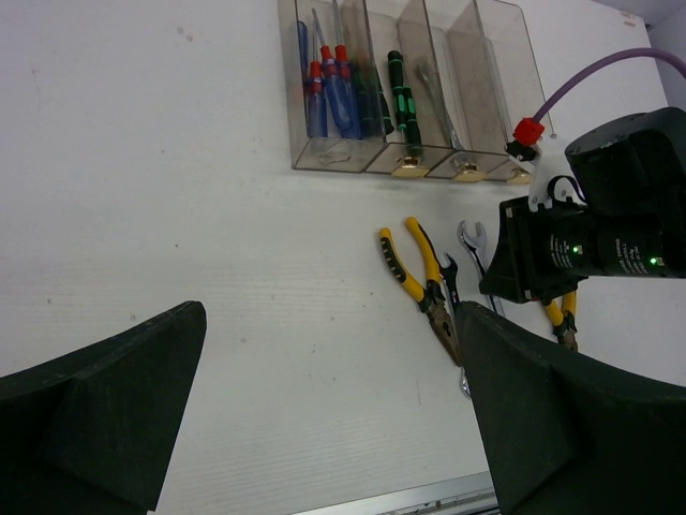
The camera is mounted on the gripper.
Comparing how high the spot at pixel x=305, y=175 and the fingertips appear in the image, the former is higher.
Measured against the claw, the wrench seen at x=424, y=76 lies right.
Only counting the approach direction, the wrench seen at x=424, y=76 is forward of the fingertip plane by 0.404 metres.
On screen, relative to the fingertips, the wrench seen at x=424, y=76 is higher.
